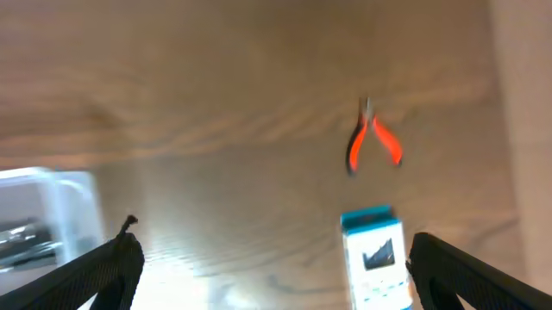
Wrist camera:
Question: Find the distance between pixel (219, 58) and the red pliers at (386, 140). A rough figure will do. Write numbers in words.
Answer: Two hundred forty-six millimetres

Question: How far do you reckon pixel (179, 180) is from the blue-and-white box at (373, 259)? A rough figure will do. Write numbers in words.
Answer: Two hundred sixty-nine millimetres

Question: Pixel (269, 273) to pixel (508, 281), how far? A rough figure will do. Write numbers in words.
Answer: Three hundred thirty-six millimetres

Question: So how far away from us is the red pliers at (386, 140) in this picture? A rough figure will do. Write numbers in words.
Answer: Three hundred eighty-one millimetres

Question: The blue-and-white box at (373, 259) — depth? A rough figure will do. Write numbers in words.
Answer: Three hundred sixty-four millimetres

